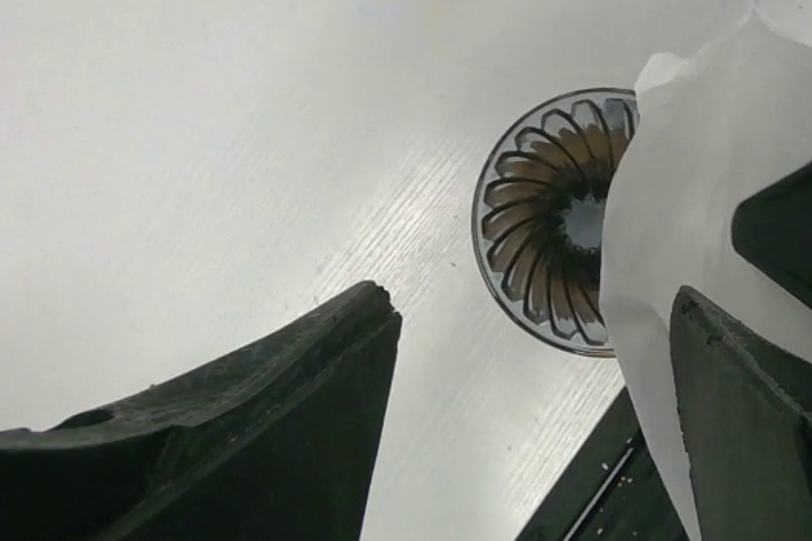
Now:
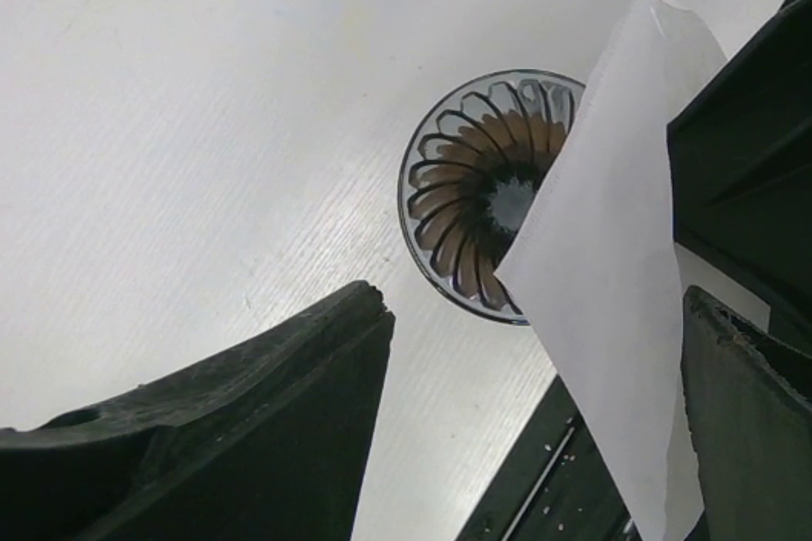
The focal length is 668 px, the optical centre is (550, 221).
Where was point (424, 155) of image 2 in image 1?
[500, 173]
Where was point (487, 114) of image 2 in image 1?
[565, 129]
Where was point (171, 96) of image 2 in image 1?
[251, 90]
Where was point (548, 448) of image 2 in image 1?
[605, 466]
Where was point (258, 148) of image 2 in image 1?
[333, 146]
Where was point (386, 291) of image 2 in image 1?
[450, 296]
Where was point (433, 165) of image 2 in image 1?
[509, 183]
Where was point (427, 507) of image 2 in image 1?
[480, 517]
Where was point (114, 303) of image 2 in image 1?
[189, 292]
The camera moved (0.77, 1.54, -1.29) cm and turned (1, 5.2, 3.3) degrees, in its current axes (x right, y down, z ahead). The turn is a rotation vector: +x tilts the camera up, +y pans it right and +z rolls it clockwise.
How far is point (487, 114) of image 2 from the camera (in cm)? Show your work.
Match in image 1: (565, 129)
Lens distortion: small
With the camera's turn undone = (565, 129) rotated by (-1, -5.2, -3.3) degrees = (499, 142)
Disparity in y = 142 − 114 = 28 px
Pixels from centre = 142 − 221 = -79 px
Depth = (focal length × move down − pixels from centre × move ahead) / disparity = (668 × 1.54 − (-79) × (-1.29)) / 28 = (1028.72 − 101.91) / 28 = 926.81 / 28 = 33.1 cm
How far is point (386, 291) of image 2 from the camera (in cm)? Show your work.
Match in image 1: (450, 296)
Lens distortion: small
With the camera's turn undone = (450, 296) rotated by (-1, -5.2, -3.3) degrees = (392, 317)
Disparity in y = 317 − 291 = 26 px
Pixels from centre = 317 − 221 = 96 px
Depth = (focal length × move down − pixels from centre × move ahead) / disparity = (668 × 1.54 − 96 × (-1.29)) / 26 = (1028.72 − (-123.84)) / 26 = 1152.56 / 26 = 44.3 cm
